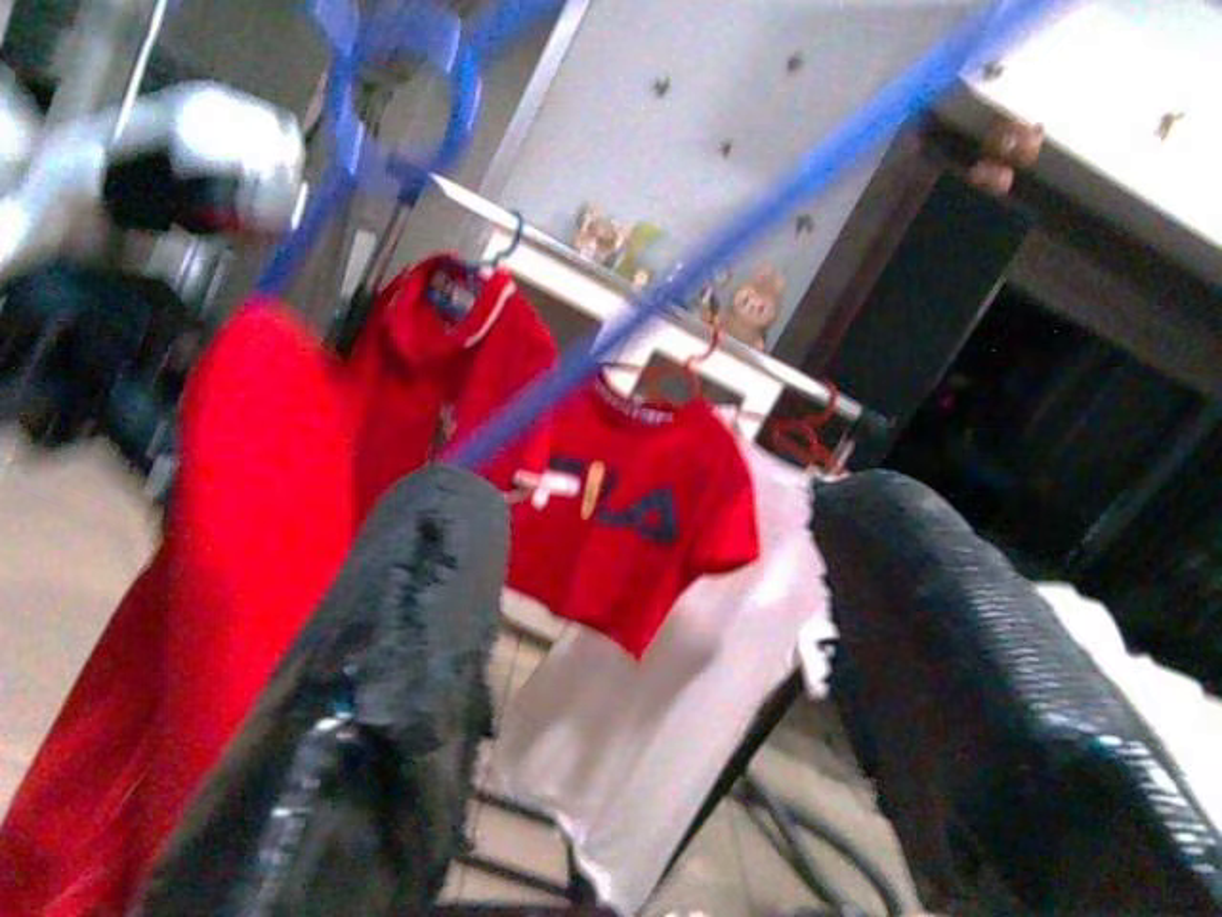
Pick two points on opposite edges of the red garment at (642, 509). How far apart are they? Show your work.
True size ≈ 31.7 cm
Opposite edges: (581, 622), (702, 401)
Size in the image = √((702 - 581)² + (622 - 401)²) = 252 px
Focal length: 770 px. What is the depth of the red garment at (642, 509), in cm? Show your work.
Depth = focal length × true size / size in the image = 770 × 31.7 / 252 = 96.9 cm
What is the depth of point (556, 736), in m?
1.12
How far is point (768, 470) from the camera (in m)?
1.03
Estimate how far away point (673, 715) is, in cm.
105.4
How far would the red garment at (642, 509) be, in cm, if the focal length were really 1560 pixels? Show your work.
Depth = focal length × true size / size in the image = 1560 × 31.7 / 252 = 196.2 cm
